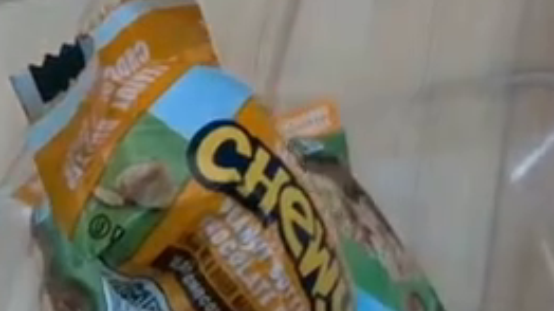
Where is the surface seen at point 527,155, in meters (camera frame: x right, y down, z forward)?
(0.082, 0.001, 0.231)

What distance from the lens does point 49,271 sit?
0.182m

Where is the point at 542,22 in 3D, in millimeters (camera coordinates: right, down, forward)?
(92, -45, 249)

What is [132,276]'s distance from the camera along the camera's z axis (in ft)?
0.271

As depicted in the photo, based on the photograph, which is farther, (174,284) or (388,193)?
(388,193)

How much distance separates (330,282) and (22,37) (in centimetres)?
18.9

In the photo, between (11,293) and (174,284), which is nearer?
(174,284)

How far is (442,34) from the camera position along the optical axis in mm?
246

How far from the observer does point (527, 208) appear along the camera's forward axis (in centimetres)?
22.5

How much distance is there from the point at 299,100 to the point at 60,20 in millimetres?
88

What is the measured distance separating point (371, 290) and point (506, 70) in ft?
0.327

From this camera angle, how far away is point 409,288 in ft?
0.624

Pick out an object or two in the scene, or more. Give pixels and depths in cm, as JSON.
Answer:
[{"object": "orange Chewy granola bar", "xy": [206, 202], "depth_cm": 7.9}, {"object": "orange-and-green wrapped granola bar", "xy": [239, 257], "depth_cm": 8.0}]

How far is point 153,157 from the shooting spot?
0.265 feet

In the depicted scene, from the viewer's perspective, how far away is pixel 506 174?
229 mm

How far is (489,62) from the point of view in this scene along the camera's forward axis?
24.3cm

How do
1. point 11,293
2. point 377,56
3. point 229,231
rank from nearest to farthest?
point 229,231
point 11,293
point 377,56

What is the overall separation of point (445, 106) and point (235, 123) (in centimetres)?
16.4
